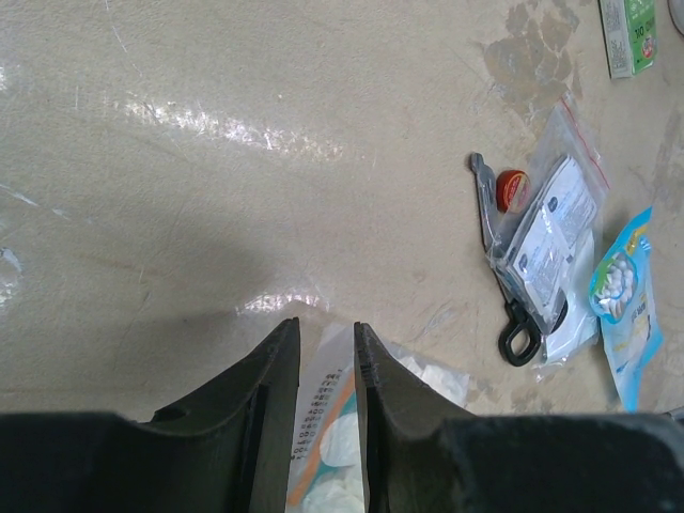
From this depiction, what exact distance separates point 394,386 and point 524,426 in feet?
0.184

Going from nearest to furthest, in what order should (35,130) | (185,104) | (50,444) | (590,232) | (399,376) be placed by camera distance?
(50,444)
(399,376)
(35,130)
(185,104)
(590,232)

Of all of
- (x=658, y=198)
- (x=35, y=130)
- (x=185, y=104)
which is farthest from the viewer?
(x=658, y=198)

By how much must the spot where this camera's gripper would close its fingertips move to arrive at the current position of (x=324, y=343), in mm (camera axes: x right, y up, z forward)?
(-3, -15, 47)

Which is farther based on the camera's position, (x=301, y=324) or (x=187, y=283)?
(x=301, y=324)

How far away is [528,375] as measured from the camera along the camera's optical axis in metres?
0.296

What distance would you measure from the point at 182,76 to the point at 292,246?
76 millimetres

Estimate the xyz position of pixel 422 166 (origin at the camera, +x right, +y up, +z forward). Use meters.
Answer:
(0.037, 0.047, 0.211)

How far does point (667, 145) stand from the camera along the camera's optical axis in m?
0.349

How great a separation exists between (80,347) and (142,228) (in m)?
0.046

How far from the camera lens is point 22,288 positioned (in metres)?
0.132

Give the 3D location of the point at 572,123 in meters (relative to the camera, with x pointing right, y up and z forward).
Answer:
(0.148, 0.090, 0.273)

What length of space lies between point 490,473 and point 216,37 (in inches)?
6.44

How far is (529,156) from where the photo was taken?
0.255 m

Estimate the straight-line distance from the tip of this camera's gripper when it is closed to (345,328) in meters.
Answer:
0.054

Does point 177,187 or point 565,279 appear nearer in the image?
point 177,187

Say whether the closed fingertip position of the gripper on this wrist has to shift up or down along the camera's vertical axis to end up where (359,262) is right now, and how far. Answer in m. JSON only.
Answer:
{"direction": "up", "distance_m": 0.023}

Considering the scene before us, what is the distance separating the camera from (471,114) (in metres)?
0.223

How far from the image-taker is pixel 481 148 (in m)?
0.231

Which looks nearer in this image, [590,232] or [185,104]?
[185,104]

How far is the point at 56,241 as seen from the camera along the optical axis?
0.134 meters

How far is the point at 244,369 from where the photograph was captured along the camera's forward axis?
9.8cm

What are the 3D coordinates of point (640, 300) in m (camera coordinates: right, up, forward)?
(0.237, -0.033, 0.335)

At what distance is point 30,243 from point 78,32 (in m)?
0.068

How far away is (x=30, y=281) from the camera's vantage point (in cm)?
13.3

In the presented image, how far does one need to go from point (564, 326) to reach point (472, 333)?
0.086m

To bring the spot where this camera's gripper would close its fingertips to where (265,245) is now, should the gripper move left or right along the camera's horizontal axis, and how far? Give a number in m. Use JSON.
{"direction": "left", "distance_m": 0.026}
